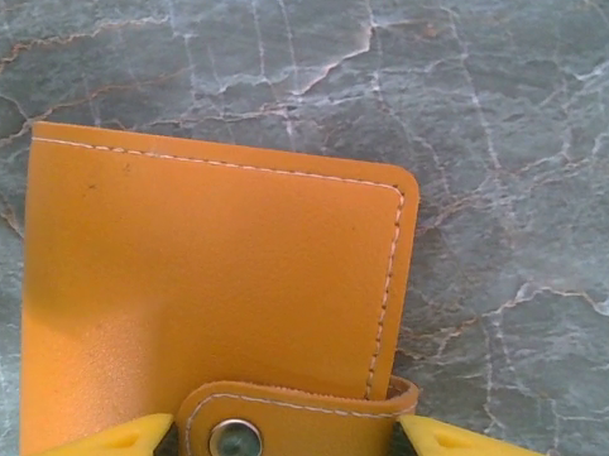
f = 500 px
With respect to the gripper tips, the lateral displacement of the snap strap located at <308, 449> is 3 mm right.
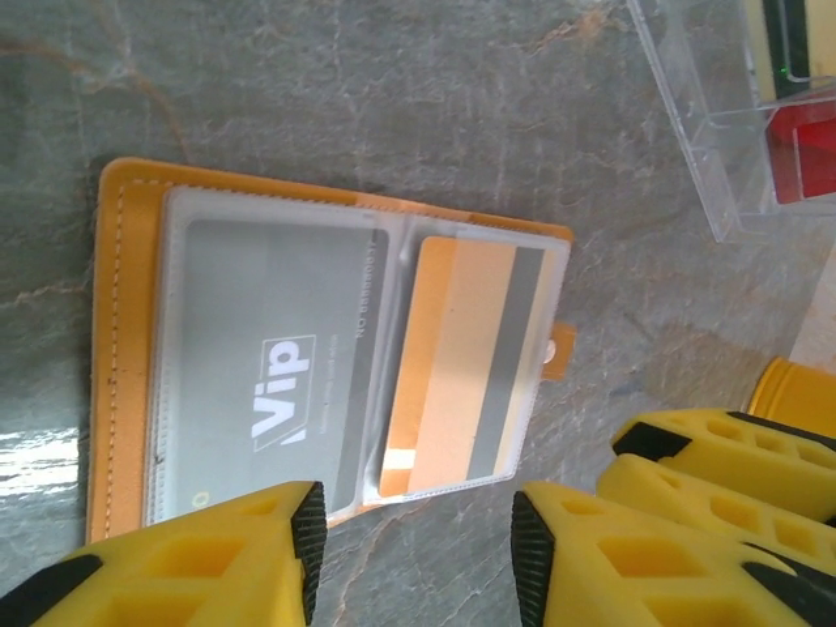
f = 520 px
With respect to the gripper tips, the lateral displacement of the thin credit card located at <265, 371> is 37 mm left.
